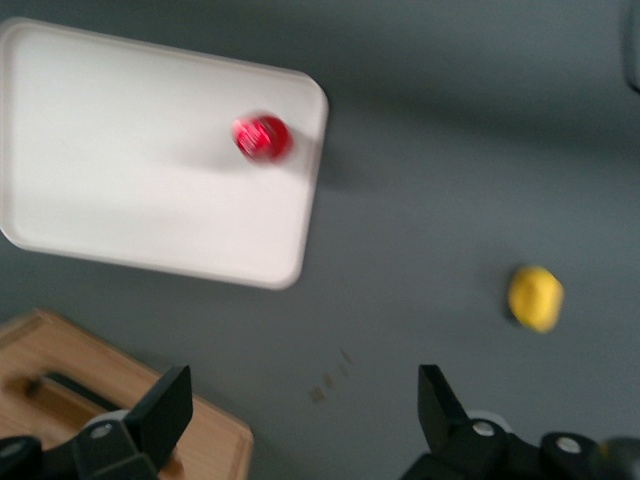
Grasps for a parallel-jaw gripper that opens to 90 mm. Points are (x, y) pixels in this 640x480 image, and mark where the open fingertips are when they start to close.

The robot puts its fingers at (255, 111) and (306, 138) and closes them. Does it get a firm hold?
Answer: No

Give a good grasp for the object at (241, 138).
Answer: [[252, 170], [277, 106]]

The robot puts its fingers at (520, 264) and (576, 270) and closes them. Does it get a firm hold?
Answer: No

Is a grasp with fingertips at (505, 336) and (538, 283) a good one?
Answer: No

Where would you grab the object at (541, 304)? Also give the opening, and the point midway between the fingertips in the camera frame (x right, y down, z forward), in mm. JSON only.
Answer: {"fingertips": [[516, 324], [554, 272]], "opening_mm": 86, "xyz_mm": [287, 80, 521]}

